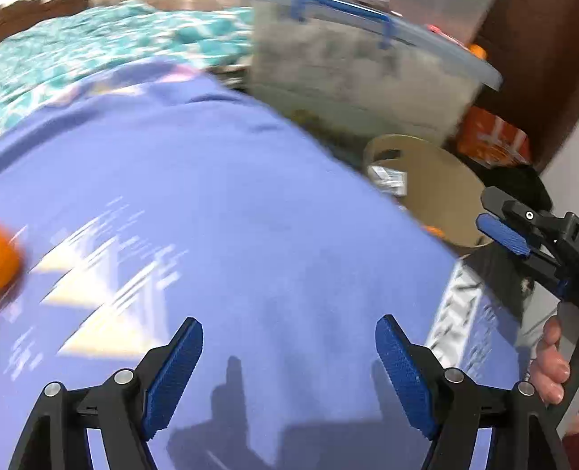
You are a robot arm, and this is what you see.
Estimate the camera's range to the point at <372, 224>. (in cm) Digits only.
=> 23.0
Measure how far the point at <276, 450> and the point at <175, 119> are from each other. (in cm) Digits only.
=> 34.1
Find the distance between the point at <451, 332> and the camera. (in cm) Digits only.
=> 17.8
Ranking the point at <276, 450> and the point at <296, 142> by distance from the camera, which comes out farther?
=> point at <296, 142>
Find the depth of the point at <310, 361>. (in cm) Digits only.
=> 15.2
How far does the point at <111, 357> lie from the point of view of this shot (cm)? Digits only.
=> 13.0
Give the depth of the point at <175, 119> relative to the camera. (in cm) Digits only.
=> 29.5
